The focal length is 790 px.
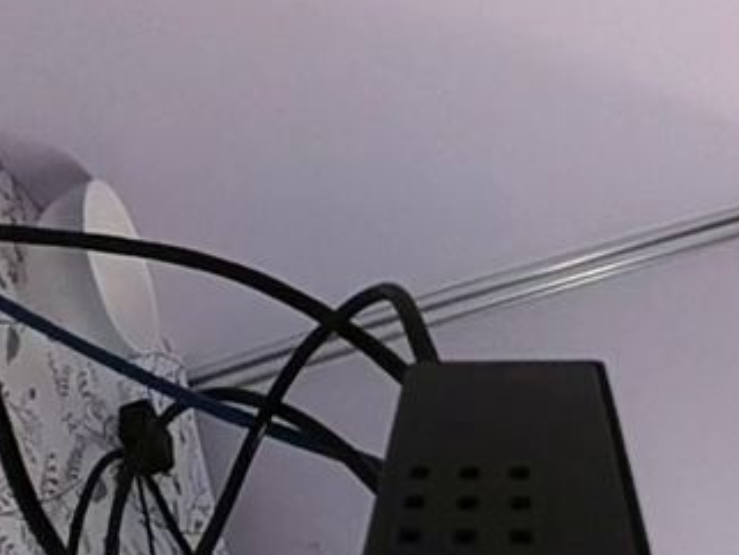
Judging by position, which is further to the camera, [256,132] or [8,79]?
[256,132]

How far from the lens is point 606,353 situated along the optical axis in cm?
84.8

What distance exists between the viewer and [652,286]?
34.53 inches

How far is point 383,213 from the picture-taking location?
69.0 centimetres

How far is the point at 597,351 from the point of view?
0.85 meters

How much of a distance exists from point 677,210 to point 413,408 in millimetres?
825

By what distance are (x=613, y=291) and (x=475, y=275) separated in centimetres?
16.7

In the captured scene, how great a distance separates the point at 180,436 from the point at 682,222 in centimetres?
60.6

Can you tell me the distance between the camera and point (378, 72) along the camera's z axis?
525mm

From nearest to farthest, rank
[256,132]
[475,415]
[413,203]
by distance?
1. [475,415]
2. [256,132]
3. [413,203]

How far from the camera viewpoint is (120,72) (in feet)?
1.51

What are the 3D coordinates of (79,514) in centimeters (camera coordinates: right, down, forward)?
(-17.9, 13.6, 43.9)

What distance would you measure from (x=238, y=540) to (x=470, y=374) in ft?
2.52

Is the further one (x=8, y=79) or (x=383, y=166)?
(x=383, y=166)

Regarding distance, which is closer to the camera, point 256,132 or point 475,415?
point 475,415

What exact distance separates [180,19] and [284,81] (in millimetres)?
93

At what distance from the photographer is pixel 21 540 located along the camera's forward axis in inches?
14.47

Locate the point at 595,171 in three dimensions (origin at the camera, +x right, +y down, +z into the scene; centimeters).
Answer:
(20.9, -10.2, 71.3)

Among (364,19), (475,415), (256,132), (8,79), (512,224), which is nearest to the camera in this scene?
(475,415)

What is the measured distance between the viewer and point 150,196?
1.898ft

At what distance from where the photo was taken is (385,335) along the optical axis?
2.861 ft

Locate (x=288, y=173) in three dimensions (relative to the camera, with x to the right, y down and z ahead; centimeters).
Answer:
(-6.3, -8.0, 60.3)

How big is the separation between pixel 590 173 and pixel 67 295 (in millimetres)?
485
